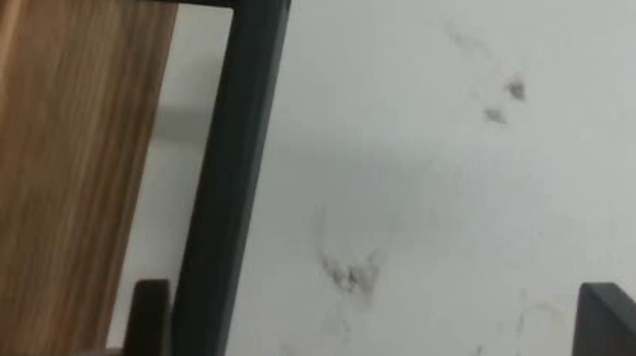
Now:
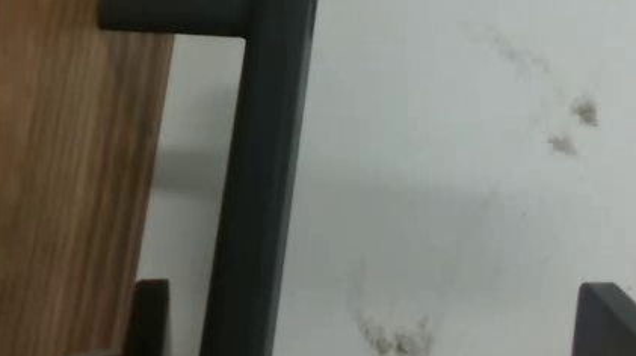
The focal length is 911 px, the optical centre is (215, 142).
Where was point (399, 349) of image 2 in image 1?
[351, 278]
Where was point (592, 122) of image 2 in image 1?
[521, 98]
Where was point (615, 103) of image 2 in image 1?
[541, 83]
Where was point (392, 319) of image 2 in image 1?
[346, 253]
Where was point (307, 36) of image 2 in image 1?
[284, 9]
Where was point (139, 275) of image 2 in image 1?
[136, 211]
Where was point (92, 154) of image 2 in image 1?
[104, 100]
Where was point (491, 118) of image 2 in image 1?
[438, 91]
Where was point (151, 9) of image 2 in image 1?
out of view
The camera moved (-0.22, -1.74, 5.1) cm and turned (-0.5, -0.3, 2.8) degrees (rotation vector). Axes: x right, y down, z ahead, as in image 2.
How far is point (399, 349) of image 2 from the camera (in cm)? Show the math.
Match in image 1: (351, 278)
Lens distortion: small
Corrected for the turn = (351, 278) rotated by (0.5, 0.3, -2.8) degrees = (362, 263)
Shift in y = 263 - 349 = -86 px
Pixels from centre = 263 - 142 = 121 px
Depth = (focal length * move down - pixels from centre * move ahead) / shift = (911 * (-1.74) - 121 * 5.1) / (-86) = (-1585.14 - 617.1) / (-86) = -2202.24 / (-86) = 25.6 cm
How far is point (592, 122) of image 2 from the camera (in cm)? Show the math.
Match in image 1: (521, 98)
Lens distortion: small
Corrected for the turn = (521, 98) rotated by (0.5, 0.3, -2.8) degrees = (524, 75)
Shift in x = 524 - 592 = -68 px
Pixels from centre = 524 - 215 = 309 px
Depth = (focal length * move right - pixels from centre * move ahead) / shift = (911 * (-0.22) - 309 * 5.1) / (-68) = (-200.42 - 1575.9) / (-68) = -1776.32 / (-68) = 26.1 cm
